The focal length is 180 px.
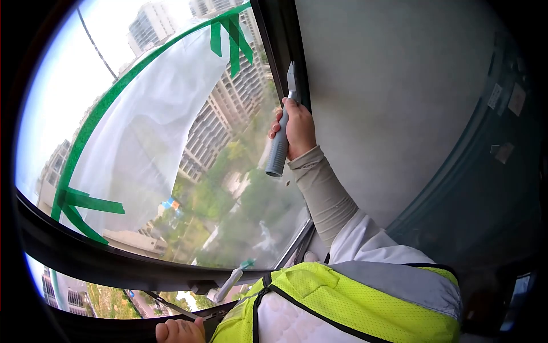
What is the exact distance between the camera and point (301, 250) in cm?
121.8

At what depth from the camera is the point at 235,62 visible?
0.795 ft

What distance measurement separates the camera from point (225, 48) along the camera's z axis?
0.709 feet

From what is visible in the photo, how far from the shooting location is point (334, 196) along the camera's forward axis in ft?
0.913

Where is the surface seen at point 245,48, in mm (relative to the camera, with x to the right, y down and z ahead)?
(-70, -231, 238)

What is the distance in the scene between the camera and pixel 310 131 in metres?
0.280

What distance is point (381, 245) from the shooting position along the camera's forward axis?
24.2 cm

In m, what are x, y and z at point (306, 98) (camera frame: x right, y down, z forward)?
(0.050, -0.194, 0.387)

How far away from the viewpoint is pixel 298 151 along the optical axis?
27.6cm

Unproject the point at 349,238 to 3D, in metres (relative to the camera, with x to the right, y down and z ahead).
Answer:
(0.106, 0.096, 0.268)

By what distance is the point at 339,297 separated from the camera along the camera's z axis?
17.2 centimetres

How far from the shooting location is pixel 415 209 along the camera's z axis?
16.74 inches
